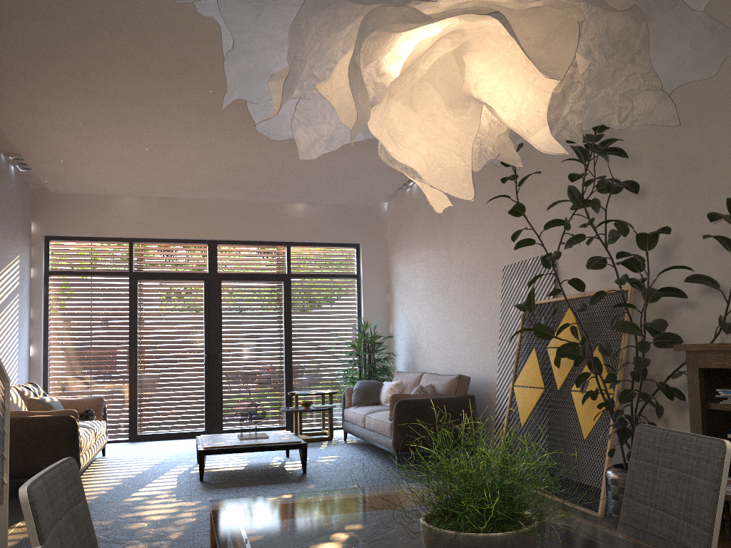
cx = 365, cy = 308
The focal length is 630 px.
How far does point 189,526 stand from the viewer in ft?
14.3

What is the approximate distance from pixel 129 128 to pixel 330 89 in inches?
221

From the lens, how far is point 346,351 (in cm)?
995

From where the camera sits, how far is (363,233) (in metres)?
9.99

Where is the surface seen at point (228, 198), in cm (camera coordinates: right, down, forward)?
(-195, -158, 899)

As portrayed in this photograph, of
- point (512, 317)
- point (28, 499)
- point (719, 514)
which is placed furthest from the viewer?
point (512, 317)

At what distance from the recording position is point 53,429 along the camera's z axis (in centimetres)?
552

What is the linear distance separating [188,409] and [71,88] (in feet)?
17.0

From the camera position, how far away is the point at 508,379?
20.1 ft

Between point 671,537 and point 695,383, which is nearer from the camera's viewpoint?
point 671,537

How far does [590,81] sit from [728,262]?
9.73 ft

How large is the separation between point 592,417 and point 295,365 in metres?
5.77

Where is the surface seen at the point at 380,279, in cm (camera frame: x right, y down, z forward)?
(24, -47, 1002)

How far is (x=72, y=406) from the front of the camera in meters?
7.39

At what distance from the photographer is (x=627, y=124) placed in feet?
4.52

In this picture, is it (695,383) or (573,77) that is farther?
(695,383)

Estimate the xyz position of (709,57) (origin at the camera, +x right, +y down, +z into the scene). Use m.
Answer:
(0.71, -0.52, 1.30)

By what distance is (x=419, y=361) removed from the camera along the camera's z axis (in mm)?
8774

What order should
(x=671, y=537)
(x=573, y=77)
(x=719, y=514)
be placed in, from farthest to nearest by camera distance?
(x=671, y=537), (x=719, y=514), (x=573, y=77)

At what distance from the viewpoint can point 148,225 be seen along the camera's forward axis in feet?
29.9

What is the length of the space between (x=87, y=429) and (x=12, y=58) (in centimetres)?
359

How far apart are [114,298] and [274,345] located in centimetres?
239

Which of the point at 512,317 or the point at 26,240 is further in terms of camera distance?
the point at 26,240
